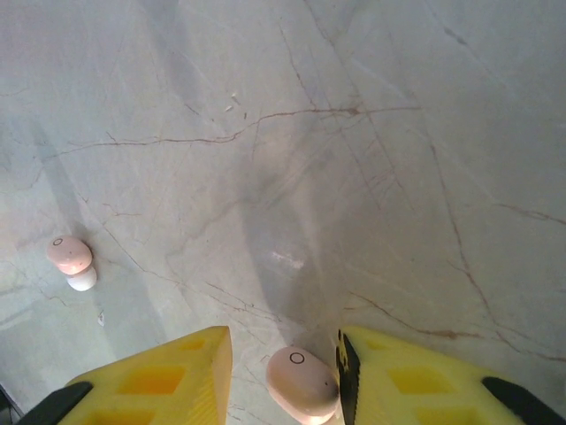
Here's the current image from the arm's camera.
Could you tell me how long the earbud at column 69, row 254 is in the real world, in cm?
2.7
